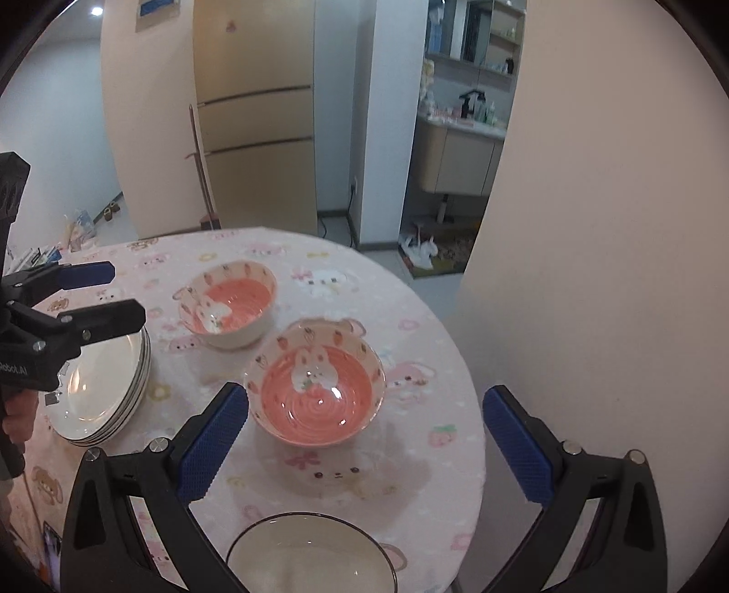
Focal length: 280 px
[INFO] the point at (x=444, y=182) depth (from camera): 141cm
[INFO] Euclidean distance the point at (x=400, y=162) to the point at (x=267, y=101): 72cm
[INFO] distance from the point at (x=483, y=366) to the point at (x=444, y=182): 125cm
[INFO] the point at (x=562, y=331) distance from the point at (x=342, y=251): 36cm
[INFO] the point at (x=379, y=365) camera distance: 24cm
